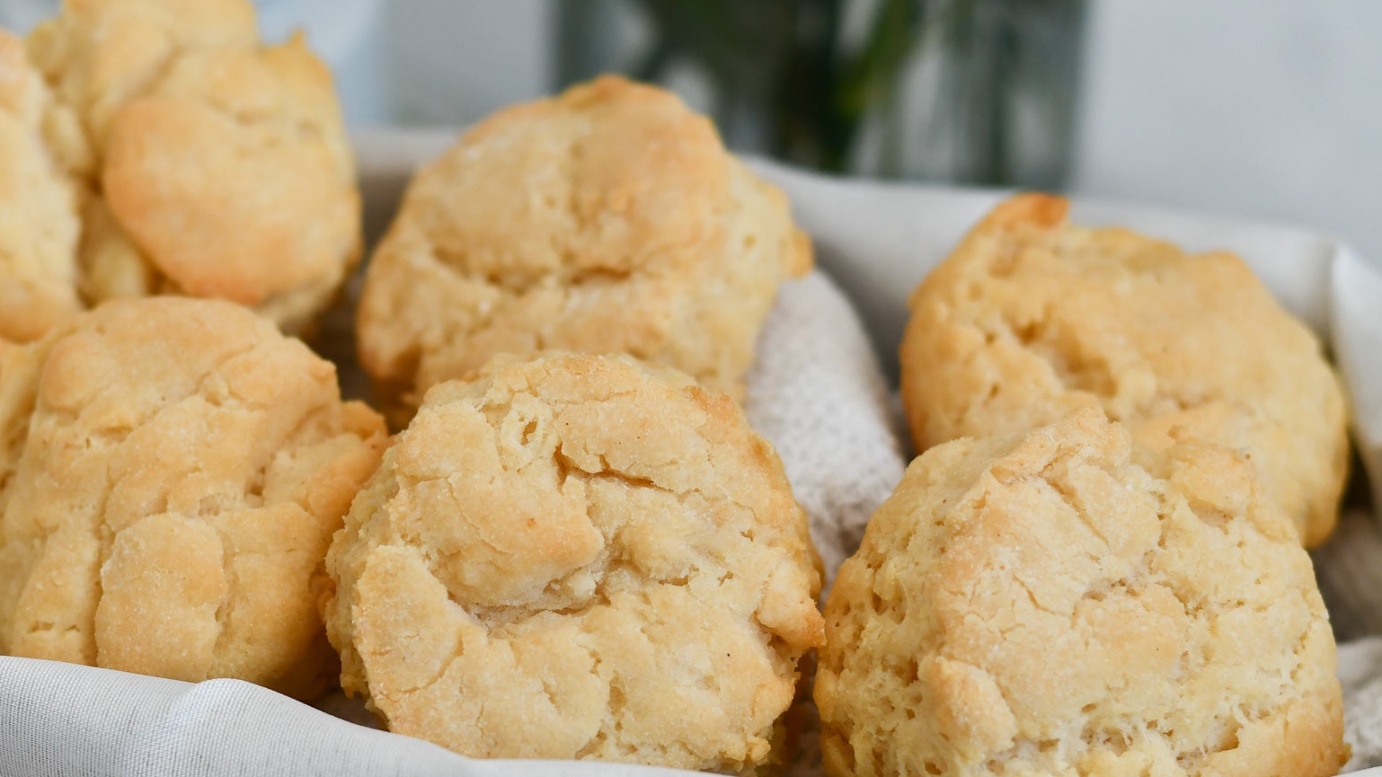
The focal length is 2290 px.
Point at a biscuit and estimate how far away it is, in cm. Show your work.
Location: (1077, 635)
Endpoints: (828, 635), (1332, 635)
Span in pixels = 1332 - 828 = 504 px
Physical span ≈ 6.7 cm
Depth = focal length × physical span / span in pixels = 2290 × 6.7 / 504 = 30.4 cm
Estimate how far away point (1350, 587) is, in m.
0.368
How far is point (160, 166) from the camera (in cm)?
36.1
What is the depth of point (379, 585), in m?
0.305
